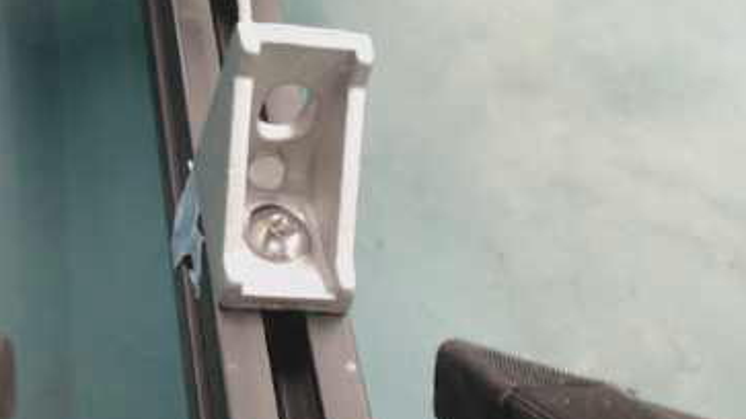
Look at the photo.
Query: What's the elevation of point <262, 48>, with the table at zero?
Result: 0.06 m
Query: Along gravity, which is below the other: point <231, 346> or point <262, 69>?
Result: point <231, 346>
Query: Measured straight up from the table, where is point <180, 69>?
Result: 0.03 m
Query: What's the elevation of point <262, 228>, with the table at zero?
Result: 0.04 m
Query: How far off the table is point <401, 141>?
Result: 0.00 m
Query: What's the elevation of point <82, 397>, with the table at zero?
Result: 0.00 m
